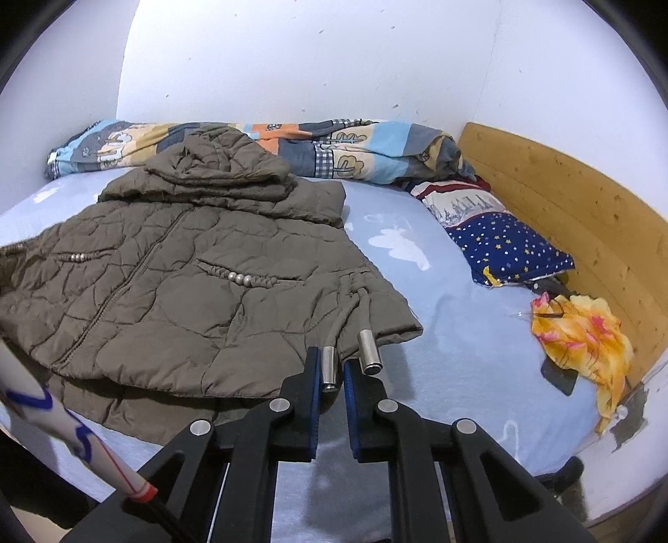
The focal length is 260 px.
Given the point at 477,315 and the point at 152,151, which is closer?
the point at 477,315

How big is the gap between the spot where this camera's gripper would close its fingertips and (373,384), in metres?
0.041

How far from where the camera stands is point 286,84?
898 millimetres

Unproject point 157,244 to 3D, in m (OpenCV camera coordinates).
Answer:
(-0.219, -0.054, 0.270)

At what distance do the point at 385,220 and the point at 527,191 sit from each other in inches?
24.05

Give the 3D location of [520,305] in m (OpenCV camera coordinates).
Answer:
(0.369, 0.035, 0.397)

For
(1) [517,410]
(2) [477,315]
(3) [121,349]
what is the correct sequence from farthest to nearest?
1. (2) [477,315]
2. (1) [517,410]
3. (3) [121,349]

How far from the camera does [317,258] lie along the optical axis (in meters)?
0.311

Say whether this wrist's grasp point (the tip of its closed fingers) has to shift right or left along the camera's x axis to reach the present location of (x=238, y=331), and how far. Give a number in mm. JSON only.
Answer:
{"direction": "left", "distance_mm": 78}

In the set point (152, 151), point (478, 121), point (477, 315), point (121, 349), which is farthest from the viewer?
point (478, 121)

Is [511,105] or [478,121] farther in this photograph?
[478,121]

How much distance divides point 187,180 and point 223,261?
209mm

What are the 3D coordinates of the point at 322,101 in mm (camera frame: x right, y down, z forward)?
(-37, -864, 971)

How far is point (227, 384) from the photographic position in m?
0.152

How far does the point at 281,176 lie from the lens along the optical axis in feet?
1.360

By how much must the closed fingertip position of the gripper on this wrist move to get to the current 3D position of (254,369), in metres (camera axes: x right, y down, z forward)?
(-0.053, 0.019, 0.035)

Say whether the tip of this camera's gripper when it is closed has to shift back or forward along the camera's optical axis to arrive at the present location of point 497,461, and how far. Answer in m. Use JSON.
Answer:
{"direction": "back", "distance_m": 0.083}

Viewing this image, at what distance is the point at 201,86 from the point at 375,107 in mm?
858

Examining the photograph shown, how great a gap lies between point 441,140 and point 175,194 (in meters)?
0.774

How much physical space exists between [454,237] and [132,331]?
2.210ft

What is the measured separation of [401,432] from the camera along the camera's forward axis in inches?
2.53

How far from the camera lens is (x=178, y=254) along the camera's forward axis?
0.866 ft

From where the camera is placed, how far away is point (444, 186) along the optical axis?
776 mm

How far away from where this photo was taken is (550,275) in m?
0.443

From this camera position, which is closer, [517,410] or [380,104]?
[517,410]

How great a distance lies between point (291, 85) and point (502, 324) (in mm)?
1224

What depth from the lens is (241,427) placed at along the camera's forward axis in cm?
6.5
